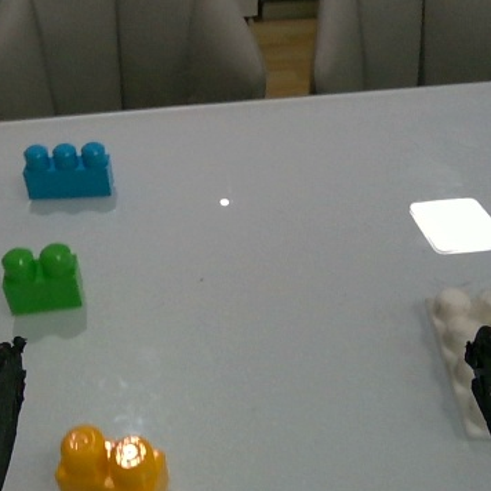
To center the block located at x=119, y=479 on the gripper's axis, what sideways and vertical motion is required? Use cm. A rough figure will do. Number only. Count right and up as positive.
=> -5, -23
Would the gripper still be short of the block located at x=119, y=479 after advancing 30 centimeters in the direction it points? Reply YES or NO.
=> NO
